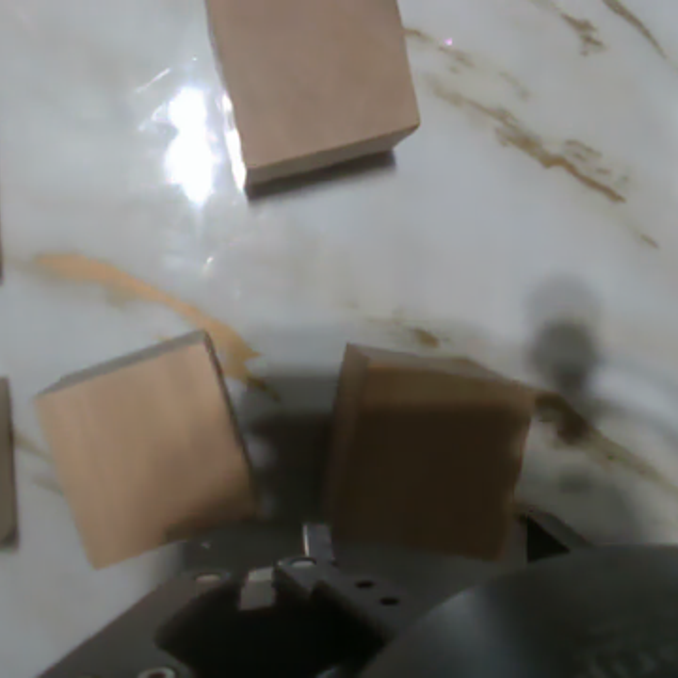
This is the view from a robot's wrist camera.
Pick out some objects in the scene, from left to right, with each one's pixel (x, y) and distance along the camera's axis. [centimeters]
wooden cube: [147, 449]; 27.9 cm
wooden cube: [311, 83]; 26.9 cm
wooden cube: [426, 454]; 28.1 cm

